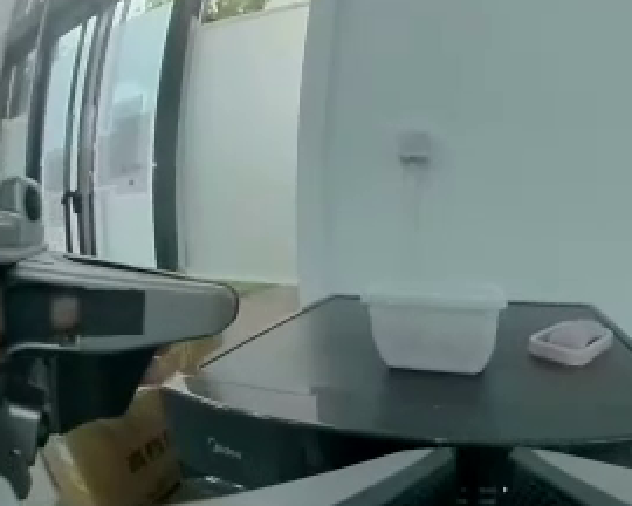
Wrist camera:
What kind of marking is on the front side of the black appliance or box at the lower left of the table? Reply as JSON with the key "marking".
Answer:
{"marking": "white lettering"}
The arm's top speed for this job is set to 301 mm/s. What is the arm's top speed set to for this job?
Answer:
301 mm/s
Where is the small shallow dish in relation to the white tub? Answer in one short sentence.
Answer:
The small shallow dish is to the right of the white tub.
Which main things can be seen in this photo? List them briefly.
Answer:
White tub, small dish, dark table, cardboard box, glass door, wall, robot parts
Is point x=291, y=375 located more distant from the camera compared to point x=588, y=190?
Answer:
no
